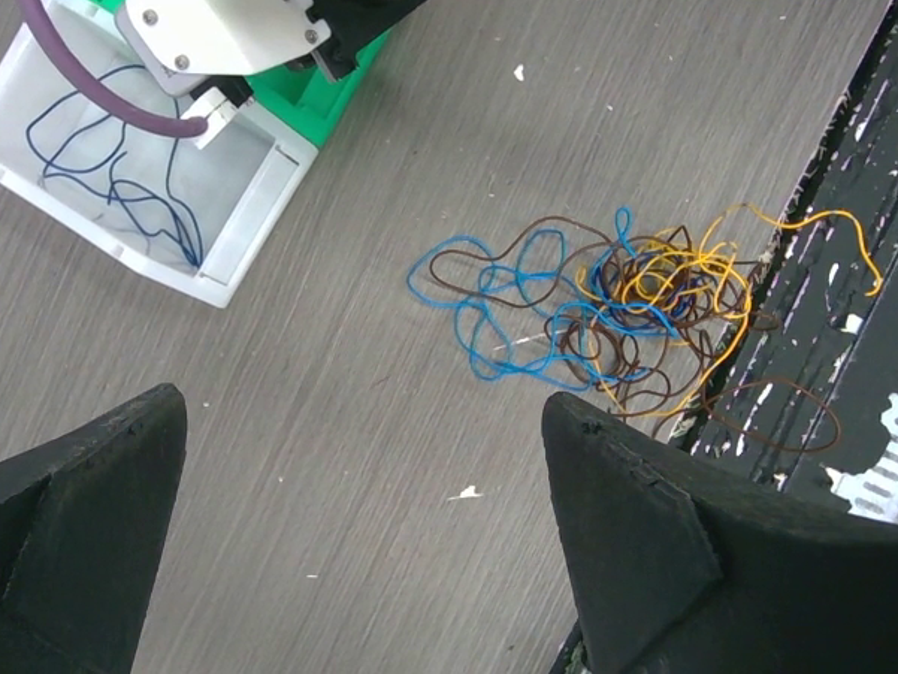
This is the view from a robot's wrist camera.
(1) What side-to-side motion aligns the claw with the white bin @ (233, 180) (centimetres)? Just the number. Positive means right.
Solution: -9.2
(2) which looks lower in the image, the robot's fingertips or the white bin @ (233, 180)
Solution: the robot's fingertips
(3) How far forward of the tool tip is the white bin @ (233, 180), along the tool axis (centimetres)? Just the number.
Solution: 27.6
